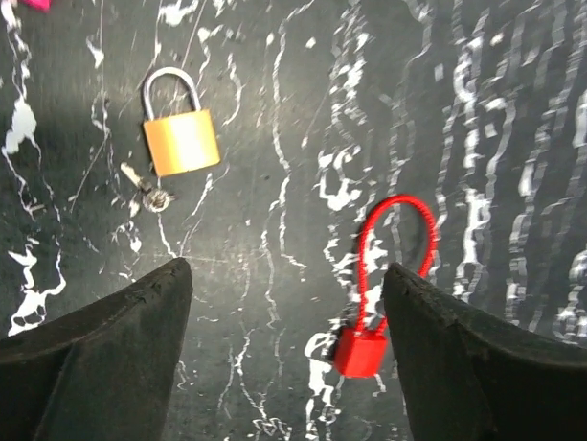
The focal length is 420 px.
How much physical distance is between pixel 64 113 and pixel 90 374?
0.182m

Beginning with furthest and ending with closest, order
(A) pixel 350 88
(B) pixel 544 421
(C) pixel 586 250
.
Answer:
(C) pixel 586 250, (A) pixel 350 88, (B) pixel 544 421

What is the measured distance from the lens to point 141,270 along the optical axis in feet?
0.811

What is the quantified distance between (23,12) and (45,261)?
12.7 cm

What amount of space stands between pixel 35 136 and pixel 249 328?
17.1cm

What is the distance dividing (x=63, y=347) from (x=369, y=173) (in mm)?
247

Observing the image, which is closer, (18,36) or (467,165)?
(18,36)

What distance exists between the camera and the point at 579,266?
1.343 ft

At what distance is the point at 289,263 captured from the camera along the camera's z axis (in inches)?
11.20

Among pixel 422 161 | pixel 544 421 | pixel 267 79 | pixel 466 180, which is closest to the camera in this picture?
pixel 544 421

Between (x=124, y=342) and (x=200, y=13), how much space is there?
200mm

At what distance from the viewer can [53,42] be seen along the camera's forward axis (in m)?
0.207

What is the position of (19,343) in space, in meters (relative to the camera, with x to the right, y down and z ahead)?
(-0.050, 0.022, 0.074)

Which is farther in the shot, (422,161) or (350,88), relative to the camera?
(422,161)

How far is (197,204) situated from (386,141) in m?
0.138

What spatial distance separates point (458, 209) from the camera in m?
0.332

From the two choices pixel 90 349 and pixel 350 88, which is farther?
pixel 350 88

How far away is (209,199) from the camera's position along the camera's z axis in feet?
0.833

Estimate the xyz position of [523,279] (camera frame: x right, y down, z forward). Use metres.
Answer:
(0.212, 0.054, 0.380)

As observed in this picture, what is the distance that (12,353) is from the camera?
0.067 meters

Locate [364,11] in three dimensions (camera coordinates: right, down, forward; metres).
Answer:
(0.046, -0.135, 0.266)

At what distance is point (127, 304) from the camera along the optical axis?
99 mm

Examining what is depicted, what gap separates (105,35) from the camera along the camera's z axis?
0.215 metres
